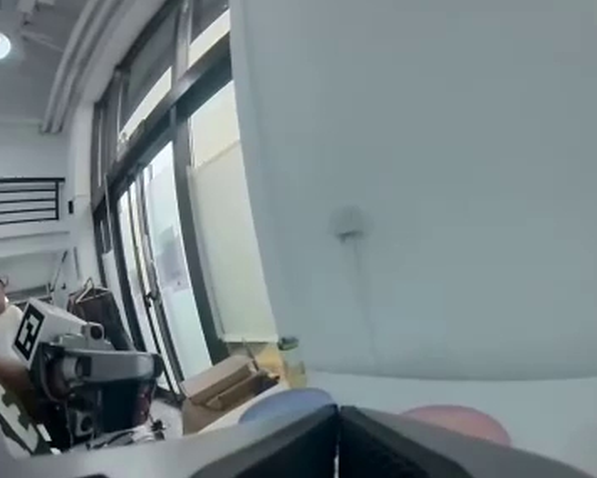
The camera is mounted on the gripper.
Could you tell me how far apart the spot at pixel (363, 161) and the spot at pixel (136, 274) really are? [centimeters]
249.7
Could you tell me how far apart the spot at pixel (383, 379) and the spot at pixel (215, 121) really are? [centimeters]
184.9
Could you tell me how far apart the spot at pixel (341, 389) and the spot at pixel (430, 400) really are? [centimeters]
27.0
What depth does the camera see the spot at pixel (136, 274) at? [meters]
2.372
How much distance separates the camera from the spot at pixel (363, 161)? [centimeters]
74.8
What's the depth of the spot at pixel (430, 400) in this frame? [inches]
18.6
